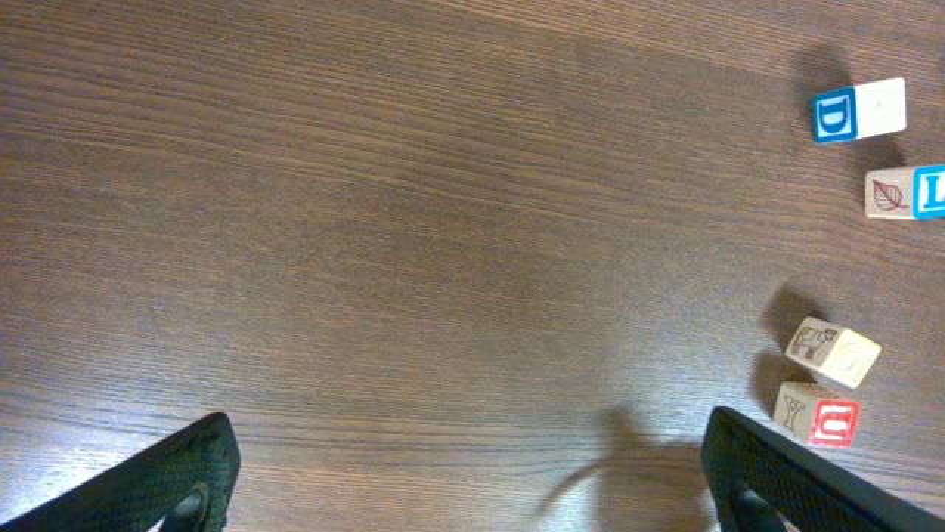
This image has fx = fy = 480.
Query: If this photo were printed mirror-reversed across a two-page spread, which page would the pale beige block at <891, 182> be on, right or left?
Result: Left
Query: If I widen the canvas only on the side opposite where the pale beige block at <891, 182> lies relative to the gripper, do I extend the right or left edge?
Result: Left
